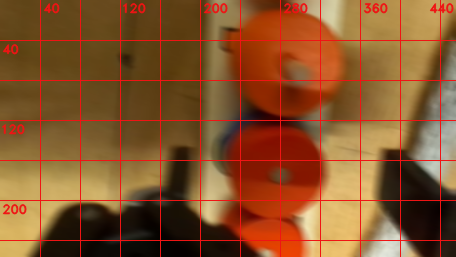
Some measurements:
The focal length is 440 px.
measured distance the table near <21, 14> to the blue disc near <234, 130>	10cm
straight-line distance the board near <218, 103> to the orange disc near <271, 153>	4cm
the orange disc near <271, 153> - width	4cm
